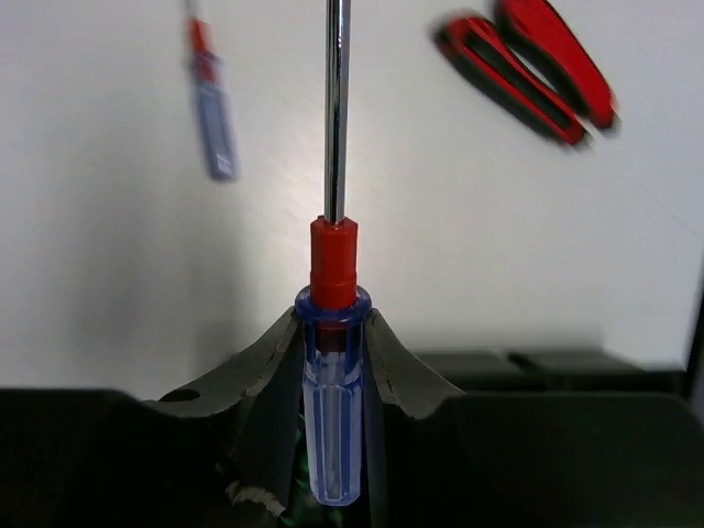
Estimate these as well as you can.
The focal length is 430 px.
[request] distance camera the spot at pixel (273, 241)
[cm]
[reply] approximately 32.1 cm
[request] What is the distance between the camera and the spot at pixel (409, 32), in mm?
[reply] approximately 326 mm
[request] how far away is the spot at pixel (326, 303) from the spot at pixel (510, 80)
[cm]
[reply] approximately 29.3 cm
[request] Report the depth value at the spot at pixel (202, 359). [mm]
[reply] approximately 319 mm
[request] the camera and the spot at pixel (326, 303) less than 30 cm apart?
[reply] yes
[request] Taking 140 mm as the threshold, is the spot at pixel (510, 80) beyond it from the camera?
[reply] yes
